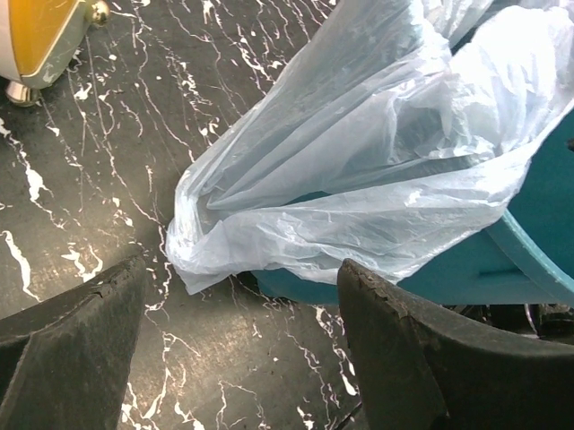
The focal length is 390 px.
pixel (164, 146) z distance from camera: 38.3 cm.
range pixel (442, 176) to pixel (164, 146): 30.0 cm.
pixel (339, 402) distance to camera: 41.7 cm.
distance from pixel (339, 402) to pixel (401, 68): 36.8 cm.
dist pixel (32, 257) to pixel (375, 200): 27.8 cm.
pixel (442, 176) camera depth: 15.2 cm.
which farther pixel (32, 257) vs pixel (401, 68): Pixel (32, 257).
